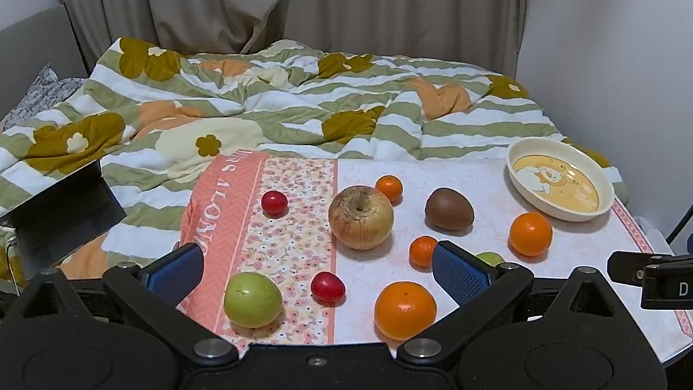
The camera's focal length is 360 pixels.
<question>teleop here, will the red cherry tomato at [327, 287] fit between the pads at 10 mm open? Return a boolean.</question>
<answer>false</answer>
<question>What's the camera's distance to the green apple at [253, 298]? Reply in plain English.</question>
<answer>The depth is 298 mm.</answer>
